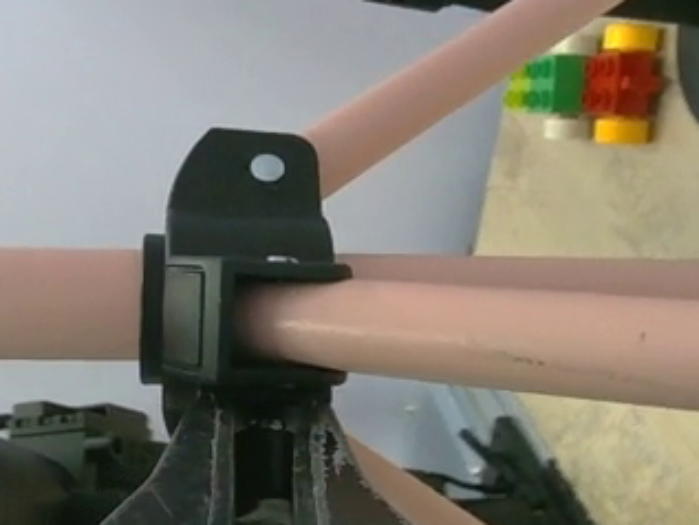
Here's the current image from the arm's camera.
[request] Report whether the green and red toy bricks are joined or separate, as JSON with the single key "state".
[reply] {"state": "joined"}
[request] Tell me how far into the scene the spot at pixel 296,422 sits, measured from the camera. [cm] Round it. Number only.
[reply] 14
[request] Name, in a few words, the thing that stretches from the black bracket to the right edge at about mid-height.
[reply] A pink tube or rod
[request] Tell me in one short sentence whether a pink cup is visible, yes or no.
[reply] No, there is no pink cup in view.
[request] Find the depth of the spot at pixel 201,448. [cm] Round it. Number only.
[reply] 12
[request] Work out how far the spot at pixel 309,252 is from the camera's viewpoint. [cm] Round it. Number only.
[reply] 14
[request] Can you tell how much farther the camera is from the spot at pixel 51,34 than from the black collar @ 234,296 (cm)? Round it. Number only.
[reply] 56
